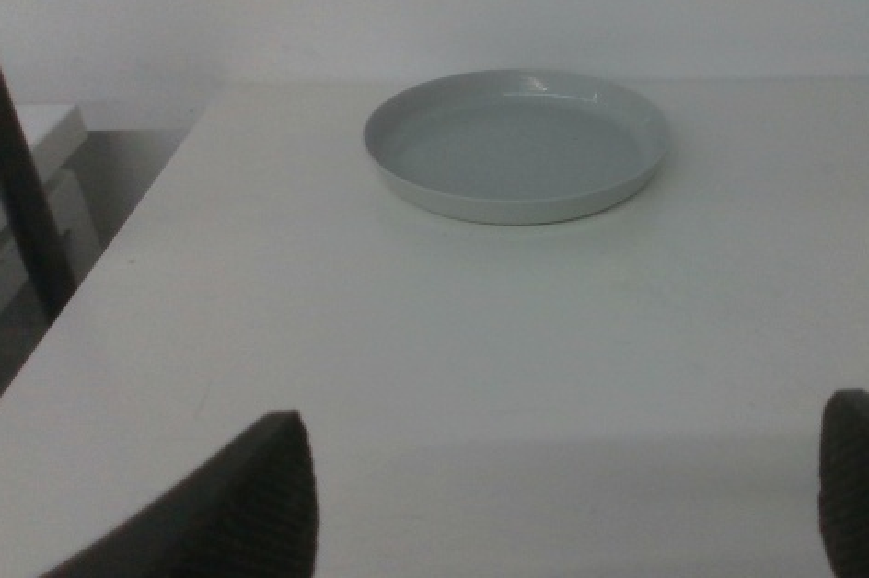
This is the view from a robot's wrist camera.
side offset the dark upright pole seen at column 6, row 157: 24.4 cm left
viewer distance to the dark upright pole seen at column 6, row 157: 37.1 cm
